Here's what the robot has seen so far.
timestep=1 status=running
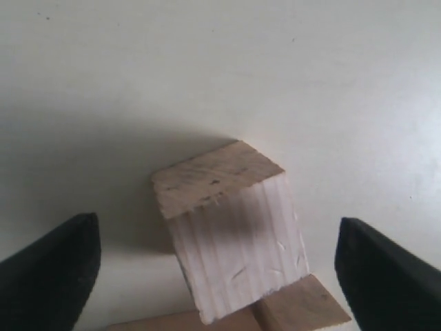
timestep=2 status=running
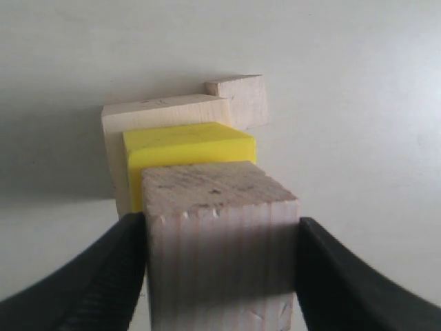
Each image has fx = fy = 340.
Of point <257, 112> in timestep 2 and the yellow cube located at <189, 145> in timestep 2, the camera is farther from point <257, 112> in timestep 2.
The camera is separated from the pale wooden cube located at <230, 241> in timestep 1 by 0.130 m.
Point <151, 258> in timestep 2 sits 0.102 m from the camera.
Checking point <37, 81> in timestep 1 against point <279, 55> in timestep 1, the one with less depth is point <37, 81> in timestep 1.
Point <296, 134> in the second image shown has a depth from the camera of 0.325 m.
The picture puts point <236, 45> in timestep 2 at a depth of 0.290 m.
